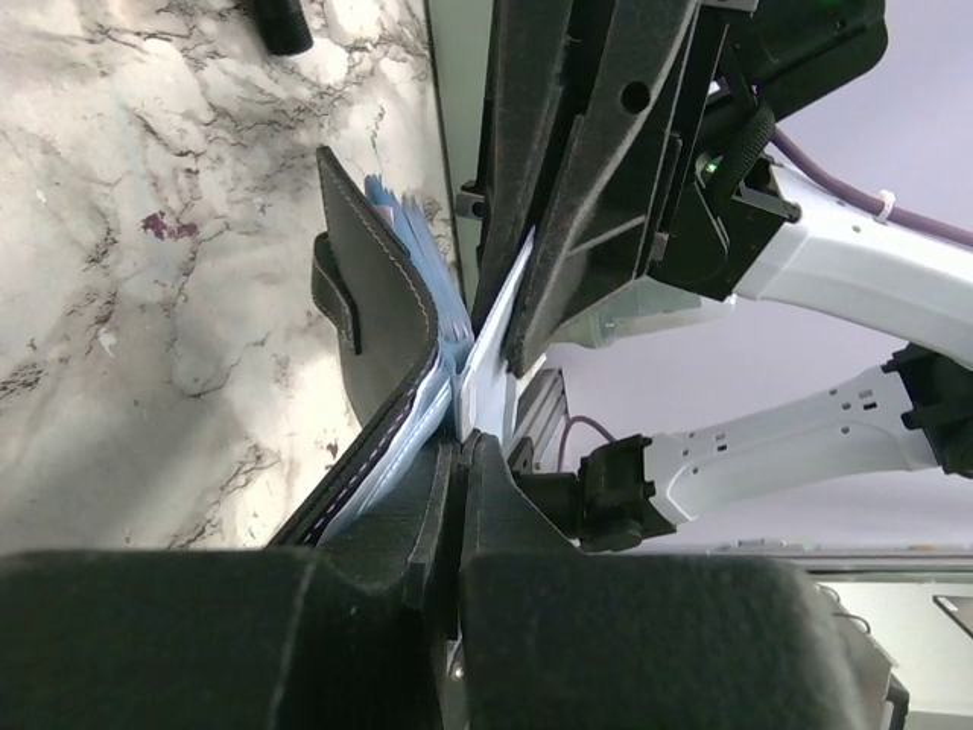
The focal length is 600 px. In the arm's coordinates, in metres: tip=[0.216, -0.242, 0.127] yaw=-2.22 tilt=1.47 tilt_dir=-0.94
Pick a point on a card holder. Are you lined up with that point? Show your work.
Card holder: at (370, 289)
Where the gripper would land if lowered vertically: (113, 479)
Error right in the picture ≈ -0.013 m (measured parallel to the ground, though from here the point appears right of the landing spot)
Error up in the picture ≈ 0.043 m
Picture right, in the arm's axes = (cos(yaw), sin(yaw)) = (cos(-2.22), sin(-2.22)) = (-0.605, -0.797)
Picture up, in the arm's axes = (-sin(yaw), cos(yaw)) = (0.797, -0.605)
Move = error right × picture right + error up × picture up = -0.013 × (-0.605, -0.797) + 0.043 × (0.797, -0.605) = (0.042, -0.016) m
New position = tip + move = (0.216, -0.242) + (0.042, -0.016) = (0.258, -0.258) m
Distance to move = √(0.042² + (-0.016)²) = 0.045 m
Lined up (within 0.02 m)? 0.045 ≥ 0.02, so no
